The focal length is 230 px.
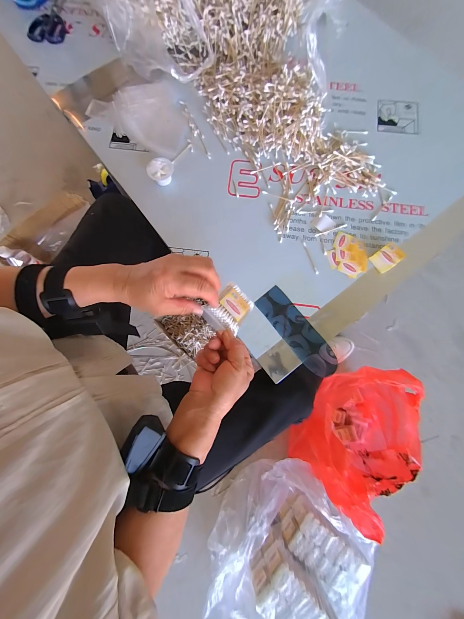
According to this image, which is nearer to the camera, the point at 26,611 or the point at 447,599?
the point at 26,611

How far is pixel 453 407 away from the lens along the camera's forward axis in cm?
85.3

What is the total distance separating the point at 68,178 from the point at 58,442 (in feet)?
4.209

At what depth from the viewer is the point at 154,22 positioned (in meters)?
0.510

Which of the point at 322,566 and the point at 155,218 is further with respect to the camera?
the point at 322,566

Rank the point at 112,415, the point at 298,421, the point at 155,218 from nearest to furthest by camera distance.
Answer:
1. the point at 112,415
2. the point at 298,421
3. the point at 155,218

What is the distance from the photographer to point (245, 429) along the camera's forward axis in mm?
395

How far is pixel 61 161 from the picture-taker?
3.538ft

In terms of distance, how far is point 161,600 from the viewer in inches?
28.24

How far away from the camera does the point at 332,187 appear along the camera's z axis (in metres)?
0.512

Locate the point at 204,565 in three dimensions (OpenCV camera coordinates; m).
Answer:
(-0.085, 0.771, 0.693)

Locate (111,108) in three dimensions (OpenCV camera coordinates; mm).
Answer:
(-276, -456, 530)

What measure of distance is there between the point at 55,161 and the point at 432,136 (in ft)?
4.655

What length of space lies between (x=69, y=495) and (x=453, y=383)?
1.171 meters

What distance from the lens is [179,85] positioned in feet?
1.791

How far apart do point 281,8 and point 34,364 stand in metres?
0.784

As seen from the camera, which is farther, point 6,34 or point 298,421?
point 6,34

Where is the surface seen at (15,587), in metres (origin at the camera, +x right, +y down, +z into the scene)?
(-0.125, 0.161, 0.131)

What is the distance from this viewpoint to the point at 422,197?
0.511m

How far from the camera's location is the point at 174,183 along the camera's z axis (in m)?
0.524

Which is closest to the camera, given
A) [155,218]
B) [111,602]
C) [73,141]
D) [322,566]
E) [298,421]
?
[111,602]

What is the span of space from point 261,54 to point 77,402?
774 mm

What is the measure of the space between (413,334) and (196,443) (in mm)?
1010
